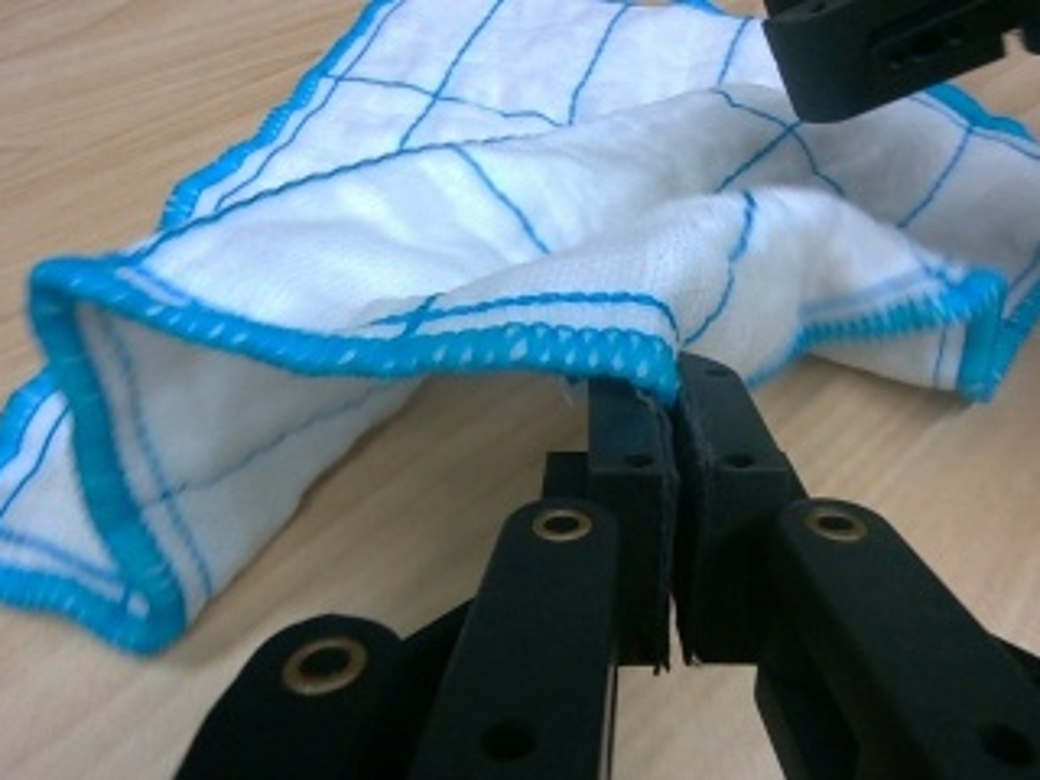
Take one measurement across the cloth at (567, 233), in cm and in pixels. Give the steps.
Real span ≈ 29.7 cm
Edges: (6, 405), (979, 108)
Apparent span = √((979 − 6)² + (405 − 108)²) = 1017 px
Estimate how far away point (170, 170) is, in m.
0.206
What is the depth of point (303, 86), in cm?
23.1
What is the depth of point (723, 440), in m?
0.083
